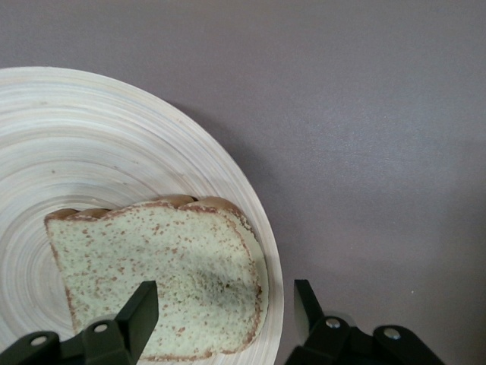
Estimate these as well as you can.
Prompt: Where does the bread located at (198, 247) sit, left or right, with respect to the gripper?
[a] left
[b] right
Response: [a]

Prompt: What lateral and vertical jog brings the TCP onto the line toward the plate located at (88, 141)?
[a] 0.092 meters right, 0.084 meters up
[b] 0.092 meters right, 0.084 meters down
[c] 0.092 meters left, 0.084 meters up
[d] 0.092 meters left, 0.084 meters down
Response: [c]

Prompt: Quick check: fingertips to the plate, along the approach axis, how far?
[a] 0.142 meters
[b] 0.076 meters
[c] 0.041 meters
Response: [c]

